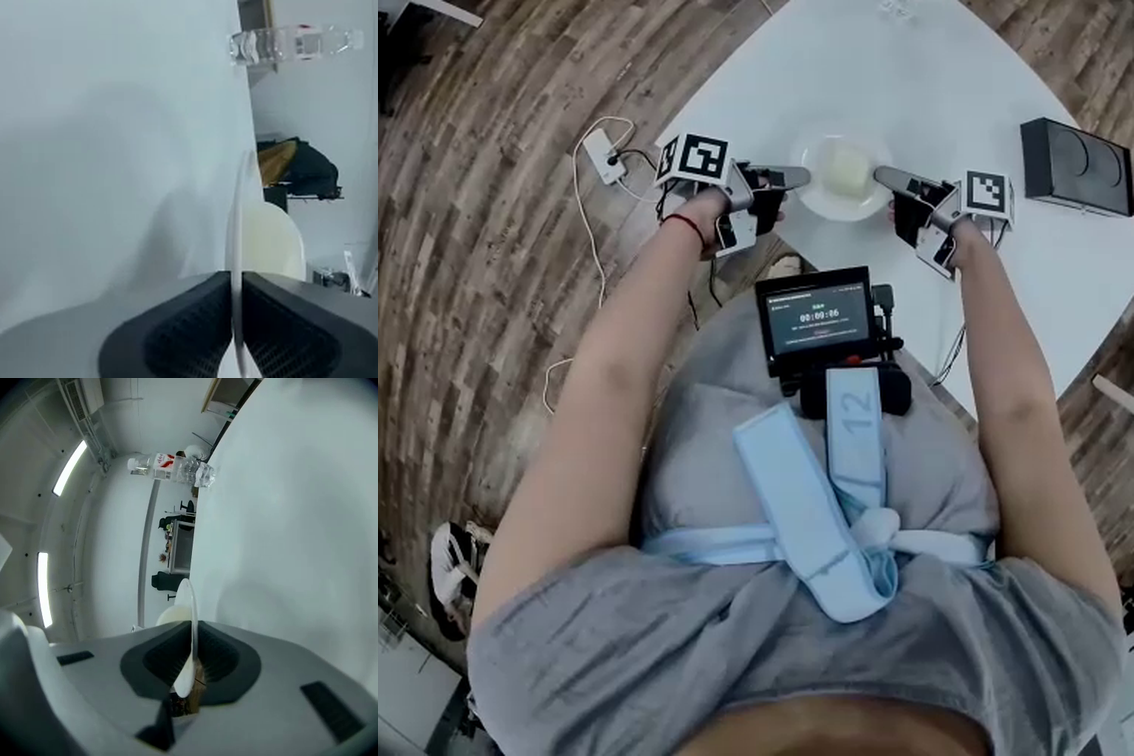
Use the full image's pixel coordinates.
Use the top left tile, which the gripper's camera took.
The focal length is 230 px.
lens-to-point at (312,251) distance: 4.4 m.
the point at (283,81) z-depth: 2.8 m.
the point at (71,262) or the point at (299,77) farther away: The point at (299,77).
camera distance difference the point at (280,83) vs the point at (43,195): 2.8 m.
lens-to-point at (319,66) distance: 2.5 m.
